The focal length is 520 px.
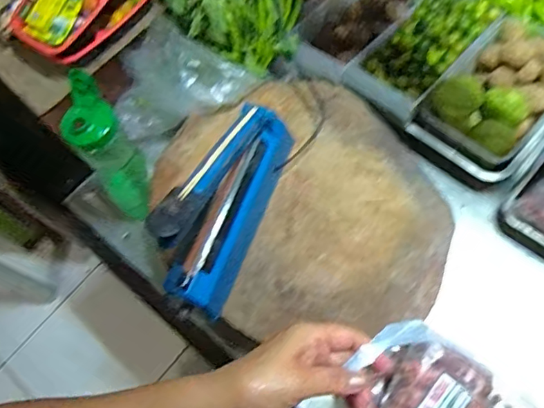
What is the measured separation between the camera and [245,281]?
72.3 cm

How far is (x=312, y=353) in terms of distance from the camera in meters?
0.398

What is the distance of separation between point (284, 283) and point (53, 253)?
1.088 m

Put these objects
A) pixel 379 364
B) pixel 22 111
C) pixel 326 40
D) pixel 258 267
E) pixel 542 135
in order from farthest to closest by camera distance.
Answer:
pixel 22 111 > pixel 326 40 > pixel 542 135 > pixel 258 267 > pixel 379 364

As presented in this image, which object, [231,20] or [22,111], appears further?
[22,111]

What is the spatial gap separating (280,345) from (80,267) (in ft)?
4.279

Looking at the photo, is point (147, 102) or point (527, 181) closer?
point (527, 181)

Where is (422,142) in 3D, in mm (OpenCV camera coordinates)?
(232, -94, 797)

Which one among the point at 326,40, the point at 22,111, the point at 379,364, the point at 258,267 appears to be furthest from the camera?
the point at 22,111

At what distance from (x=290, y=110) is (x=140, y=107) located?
27.5 cm

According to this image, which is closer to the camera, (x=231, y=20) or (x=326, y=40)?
(x=231, y=20)

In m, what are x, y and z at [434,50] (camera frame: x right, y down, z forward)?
(0.261, -0.246, 0.830)

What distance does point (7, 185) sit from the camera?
1335mm

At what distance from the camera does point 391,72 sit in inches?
32.24

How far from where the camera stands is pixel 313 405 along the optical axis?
0.740 meters

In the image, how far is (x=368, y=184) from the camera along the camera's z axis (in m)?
0.754

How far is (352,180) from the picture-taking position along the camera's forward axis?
29.92 inches

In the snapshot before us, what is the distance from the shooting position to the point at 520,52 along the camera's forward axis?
80.0 cm

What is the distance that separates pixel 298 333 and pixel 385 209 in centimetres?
38.2

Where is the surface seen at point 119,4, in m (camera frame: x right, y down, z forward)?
(-0.239, -0.314, 0.824)

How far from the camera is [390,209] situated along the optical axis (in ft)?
2.413

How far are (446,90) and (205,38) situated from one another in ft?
1.246

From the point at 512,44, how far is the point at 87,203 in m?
0.742
